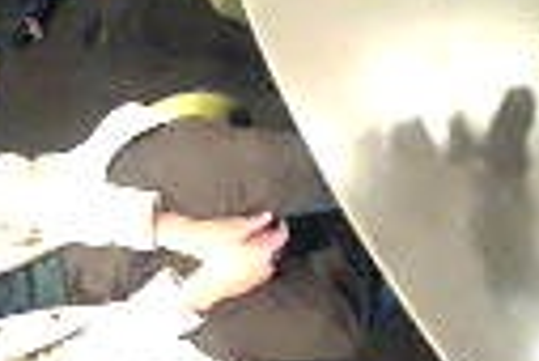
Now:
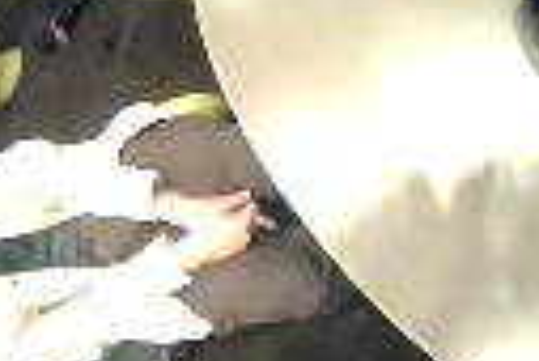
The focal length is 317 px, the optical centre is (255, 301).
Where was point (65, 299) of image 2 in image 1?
[56, 342]
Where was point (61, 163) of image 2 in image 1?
[40, 184]
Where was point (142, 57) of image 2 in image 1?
[127, 52]
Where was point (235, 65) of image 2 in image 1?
[307, 74]
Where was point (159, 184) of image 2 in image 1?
[158, 206]
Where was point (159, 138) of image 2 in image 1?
[154, 148]
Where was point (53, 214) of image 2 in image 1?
[34, 246]
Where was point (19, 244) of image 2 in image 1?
out of view
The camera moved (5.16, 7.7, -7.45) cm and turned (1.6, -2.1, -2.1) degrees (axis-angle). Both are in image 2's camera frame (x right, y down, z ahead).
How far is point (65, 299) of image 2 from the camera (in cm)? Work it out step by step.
Same point in image 1: (56, 342)
Lens distortion: too large to triangulate
Depth: about 55.4 cm
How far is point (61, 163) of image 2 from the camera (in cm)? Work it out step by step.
Same point in image 1: (40, 184)
Lens distortion: too large to triangulate
Depth: about 49.5 cm
